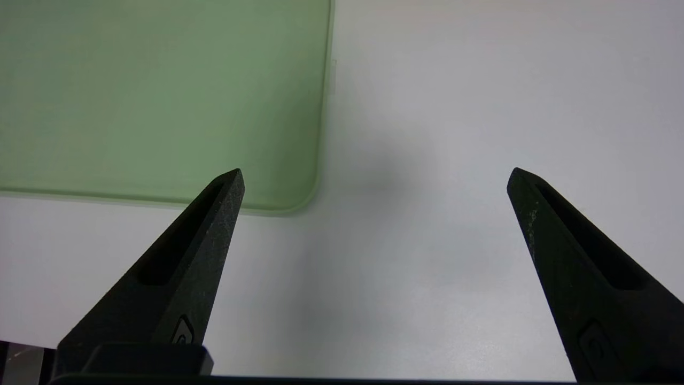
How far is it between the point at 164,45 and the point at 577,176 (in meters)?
0.385

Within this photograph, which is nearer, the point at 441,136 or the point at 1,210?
the point at 441,136

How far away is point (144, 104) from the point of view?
33.1cm

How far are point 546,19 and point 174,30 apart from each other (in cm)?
33.6

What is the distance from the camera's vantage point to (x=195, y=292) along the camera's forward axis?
8.0 centimetres

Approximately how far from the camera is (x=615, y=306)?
6.8 cm

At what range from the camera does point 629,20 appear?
272 mm

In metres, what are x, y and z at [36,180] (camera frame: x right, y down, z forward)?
(-0.308, -0.014, 0.342)

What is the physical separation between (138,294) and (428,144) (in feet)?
0.826

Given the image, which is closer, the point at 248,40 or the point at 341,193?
the point at 341,193

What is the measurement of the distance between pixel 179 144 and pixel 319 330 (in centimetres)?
21.1

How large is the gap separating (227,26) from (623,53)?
33.8 cm

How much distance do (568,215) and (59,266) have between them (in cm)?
41.5

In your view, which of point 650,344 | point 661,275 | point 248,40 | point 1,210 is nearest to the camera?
point 650,344

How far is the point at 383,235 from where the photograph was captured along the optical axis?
0.936ft

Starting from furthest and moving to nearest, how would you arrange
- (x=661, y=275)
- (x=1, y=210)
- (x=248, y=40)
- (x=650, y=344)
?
1. (x=1, y=210)
2. (x=248, y=40)
3. (x=661, y=275)
4. (x=650, y=344)

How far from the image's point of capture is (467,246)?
0.274 metres

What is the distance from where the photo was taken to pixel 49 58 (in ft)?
1.162

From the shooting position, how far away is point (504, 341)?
0.861ft

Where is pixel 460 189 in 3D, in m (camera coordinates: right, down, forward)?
(0.093, -0.004, 0.279)

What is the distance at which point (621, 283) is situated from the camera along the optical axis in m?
0.076

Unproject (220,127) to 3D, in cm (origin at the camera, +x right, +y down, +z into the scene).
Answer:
(-11.4, -6.1, 31.6)

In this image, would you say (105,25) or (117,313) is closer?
(117,313)
